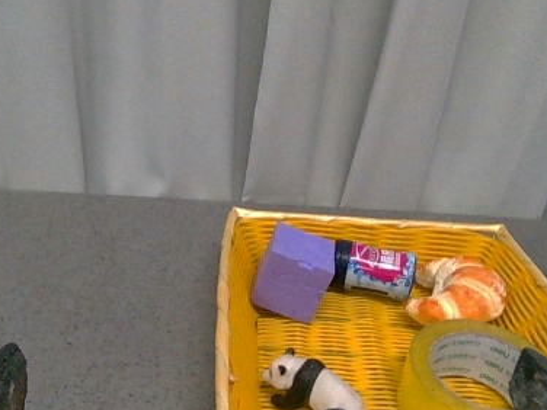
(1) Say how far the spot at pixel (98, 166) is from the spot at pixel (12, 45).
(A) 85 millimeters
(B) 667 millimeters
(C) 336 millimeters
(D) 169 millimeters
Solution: D
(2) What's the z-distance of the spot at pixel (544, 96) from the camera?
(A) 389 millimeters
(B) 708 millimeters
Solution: B
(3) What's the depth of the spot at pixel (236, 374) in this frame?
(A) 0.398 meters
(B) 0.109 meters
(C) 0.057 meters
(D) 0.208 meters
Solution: A
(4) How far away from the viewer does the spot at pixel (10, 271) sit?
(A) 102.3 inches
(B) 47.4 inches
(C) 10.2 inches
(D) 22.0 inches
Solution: D
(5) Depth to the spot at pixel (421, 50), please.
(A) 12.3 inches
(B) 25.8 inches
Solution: B
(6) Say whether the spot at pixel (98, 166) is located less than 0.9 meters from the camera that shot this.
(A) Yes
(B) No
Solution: A
